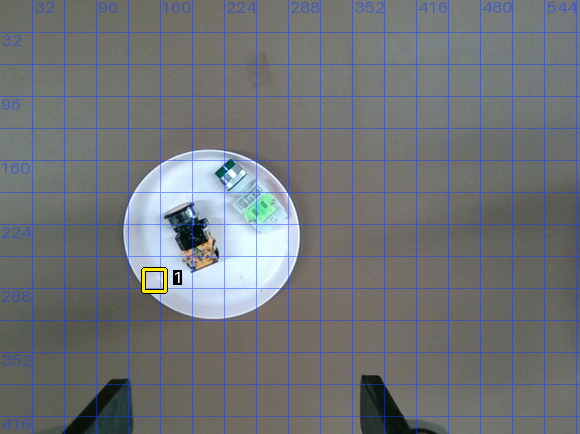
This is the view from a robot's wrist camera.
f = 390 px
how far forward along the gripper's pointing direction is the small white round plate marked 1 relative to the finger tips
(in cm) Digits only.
27
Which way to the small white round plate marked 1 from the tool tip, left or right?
left
